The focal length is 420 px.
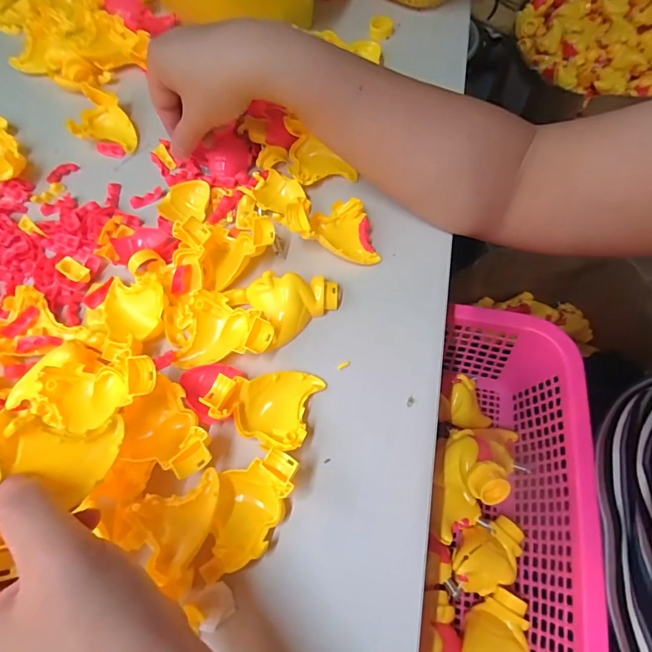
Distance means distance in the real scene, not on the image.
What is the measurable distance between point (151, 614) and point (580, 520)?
305 millimetres

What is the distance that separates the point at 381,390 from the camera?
288mm

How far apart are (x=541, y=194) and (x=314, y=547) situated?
27.5 centimetres

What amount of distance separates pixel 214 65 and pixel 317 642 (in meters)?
0.36

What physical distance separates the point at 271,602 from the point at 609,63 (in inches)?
47.84

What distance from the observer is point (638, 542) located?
0.950 feet

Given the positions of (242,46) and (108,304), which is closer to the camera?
(242,46)

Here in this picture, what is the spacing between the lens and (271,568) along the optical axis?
24.7cm

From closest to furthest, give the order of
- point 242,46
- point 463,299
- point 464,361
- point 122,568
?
point 122,568, point 242,46, point 464,361, point 463,299

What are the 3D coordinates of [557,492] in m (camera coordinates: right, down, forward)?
(0.190, 0.137, 0.341)

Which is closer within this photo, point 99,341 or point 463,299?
point 99,341

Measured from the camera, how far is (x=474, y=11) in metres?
1.52

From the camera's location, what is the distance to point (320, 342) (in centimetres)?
30.3

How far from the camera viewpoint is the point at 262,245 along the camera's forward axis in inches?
12.11

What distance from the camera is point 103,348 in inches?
11.56

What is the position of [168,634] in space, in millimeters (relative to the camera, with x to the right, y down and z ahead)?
(-61, 120, 162)

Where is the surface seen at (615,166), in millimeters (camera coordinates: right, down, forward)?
(174, -96, 251)

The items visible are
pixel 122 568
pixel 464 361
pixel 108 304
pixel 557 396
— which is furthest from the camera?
pixel 464 361

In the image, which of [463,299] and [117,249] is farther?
[463,299]

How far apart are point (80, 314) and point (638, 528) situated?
0.43 m

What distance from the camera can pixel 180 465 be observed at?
246 millimetres

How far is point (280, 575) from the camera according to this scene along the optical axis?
245mm

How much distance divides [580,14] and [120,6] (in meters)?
1.08
